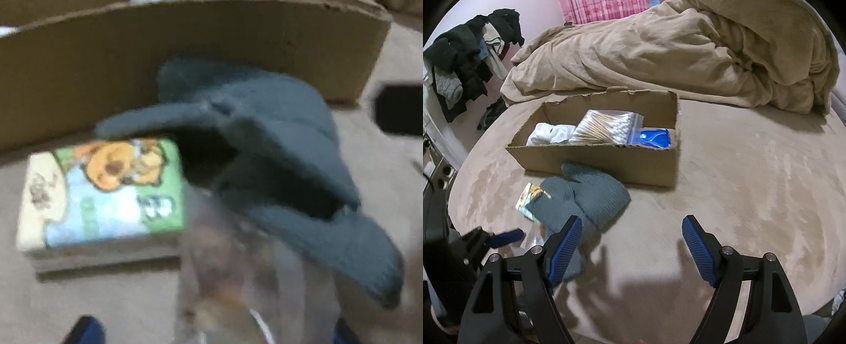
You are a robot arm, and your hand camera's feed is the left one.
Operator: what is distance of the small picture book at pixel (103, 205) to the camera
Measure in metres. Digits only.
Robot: 0.111
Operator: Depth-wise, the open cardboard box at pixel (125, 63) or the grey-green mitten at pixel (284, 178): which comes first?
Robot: grey-green mitten
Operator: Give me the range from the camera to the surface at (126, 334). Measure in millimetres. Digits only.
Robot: 109
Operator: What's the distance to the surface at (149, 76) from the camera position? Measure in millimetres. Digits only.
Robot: 155
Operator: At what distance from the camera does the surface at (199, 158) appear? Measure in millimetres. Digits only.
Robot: 156
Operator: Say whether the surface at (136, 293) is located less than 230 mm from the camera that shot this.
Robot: Yes.
